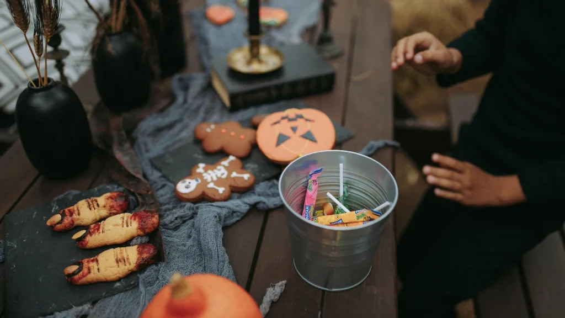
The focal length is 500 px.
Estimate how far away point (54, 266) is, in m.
0.64
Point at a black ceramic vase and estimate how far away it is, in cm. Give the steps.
Location: (54, 130)
Edge pixels: (36, 79), (71, 176)
Apparent span = √((71 - 36)² + (176 - 79)²) = 103 px
Actual span ≈ 15.0 cm
Distance from the camera = focal length · actual span / apparent span = 500 · 15.0 / 103 = 72.8 cm
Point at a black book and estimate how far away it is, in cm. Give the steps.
Location: (275, 83)
Edge pixels: (215, 88), (332, 69)
Apparent span = √((332 - 215)² + (88 - 69)²) = 119 px
Actual span ≈ 22.5 cm
Distance from the camera = focal length · actual span / apparent span = 500 · 22.5 / 119 = 94.5 cm
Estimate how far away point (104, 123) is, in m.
0.87
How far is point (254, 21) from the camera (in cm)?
90.2
